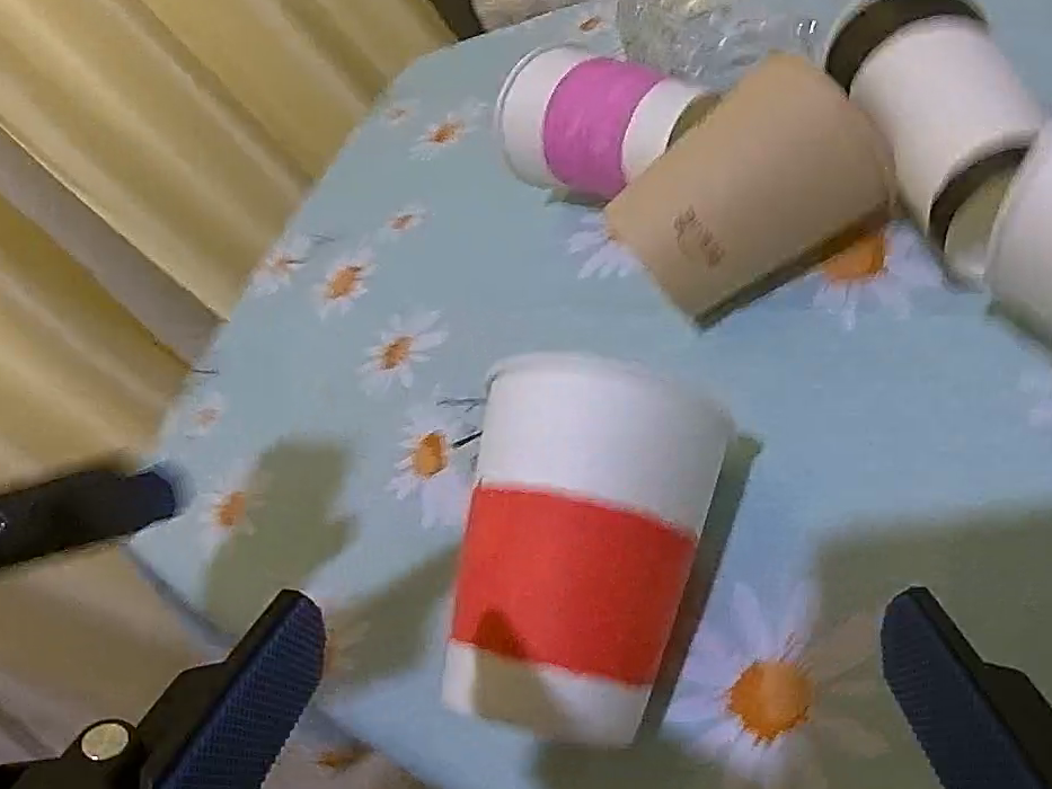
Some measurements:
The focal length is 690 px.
Does the brown cup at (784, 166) have a width above 1 in? (Y/N) -> Y
The camera is staying still. Which way should the brown cup move so it's centred from side to side in the photo? -> left
